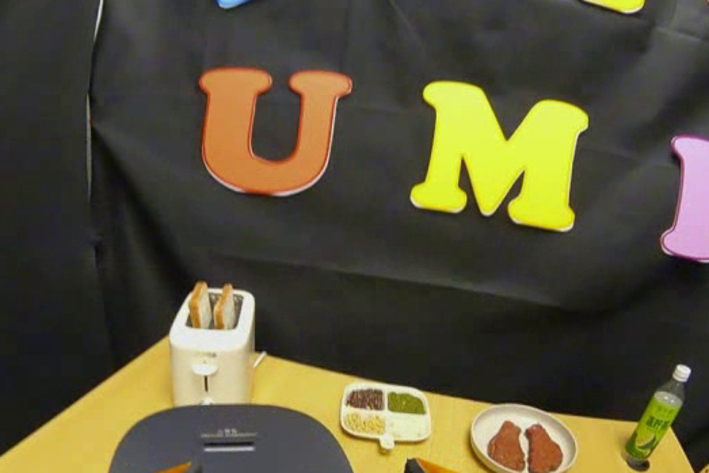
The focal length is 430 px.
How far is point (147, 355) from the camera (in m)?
0.749
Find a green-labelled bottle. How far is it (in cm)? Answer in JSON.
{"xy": [667, 399], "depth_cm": 46.4}
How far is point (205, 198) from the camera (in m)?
0.859
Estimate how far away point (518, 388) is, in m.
0.843
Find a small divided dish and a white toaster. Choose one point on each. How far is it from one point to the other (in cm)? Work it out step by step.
Small divided dish: at (384, 409), depth: about 65.5 cm
White toaster: at (209, 351), depth: about 56.3 cm
Difference in the image plane: about 28.0 cm
Depth difference = 65.5 - 56.3 = 9.2 cm
Straight-line distance = sqrt(difference in the image plane^2 + depth difference^2) = sqrt(28.0^2 + 9.2^2) = 29.5 cm
